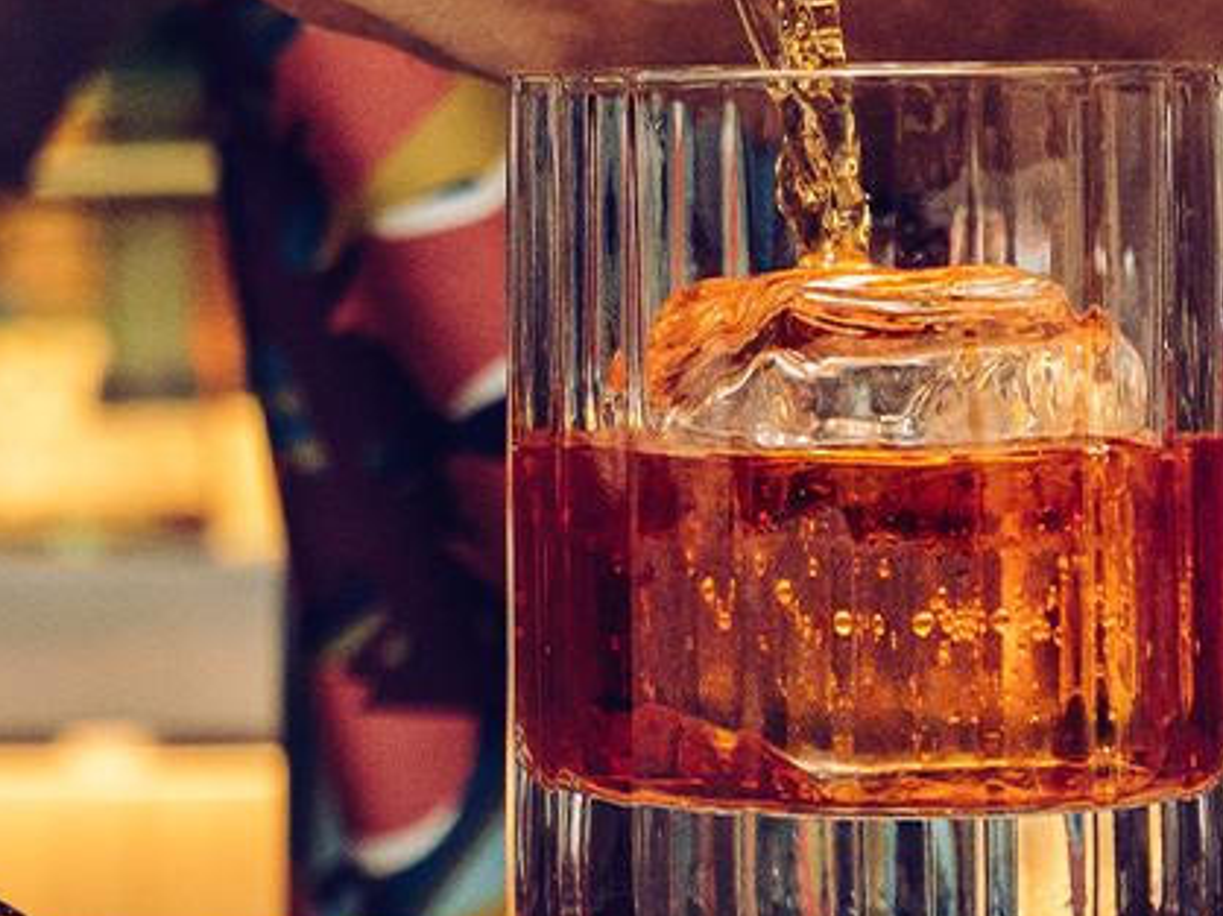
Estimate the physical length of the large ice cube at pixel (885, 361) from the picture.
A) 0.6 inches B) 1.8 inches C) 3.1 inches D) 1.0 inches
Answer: B) 1.8 inches
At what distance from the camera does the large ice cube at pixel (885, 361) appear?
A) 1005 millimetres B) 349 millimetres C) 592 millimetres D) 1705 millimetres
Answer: B) 349 millimetres
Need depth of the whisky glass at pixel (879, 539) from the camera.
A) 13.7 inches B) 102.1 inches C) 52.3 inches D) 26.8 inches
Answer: A) 13.7 inches
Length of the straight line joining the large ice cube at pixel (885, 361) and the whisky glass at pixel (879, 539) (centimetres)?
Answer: 1.6 centimetres.
